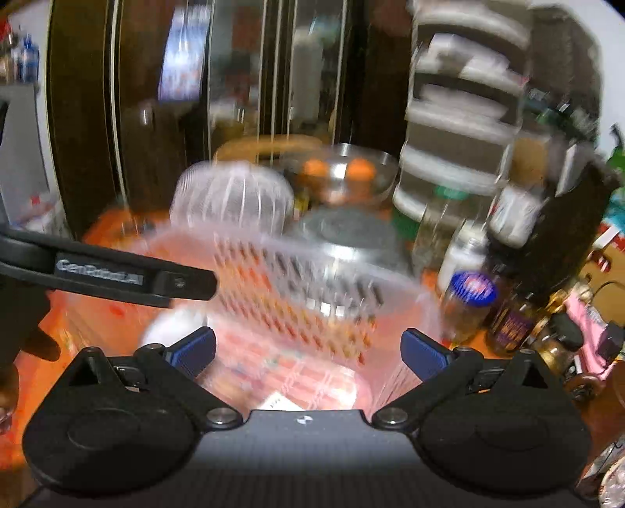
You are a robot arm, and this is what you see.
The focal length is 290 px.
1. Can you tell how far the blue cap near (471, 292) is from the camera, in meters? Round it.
~0.31 meters.
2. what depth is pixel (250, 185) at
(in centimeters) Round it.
~45 centimeters.
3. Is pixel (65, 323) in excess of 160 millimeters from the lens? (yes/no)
Yes.
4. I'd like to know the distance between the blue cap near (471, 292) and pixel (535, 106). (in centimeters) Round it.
~73 centimeters.
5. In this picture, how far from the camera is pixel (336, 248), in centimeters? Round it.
~40 centimeters.
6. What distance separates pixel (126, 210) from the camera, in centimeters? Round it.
~63 centimeters.
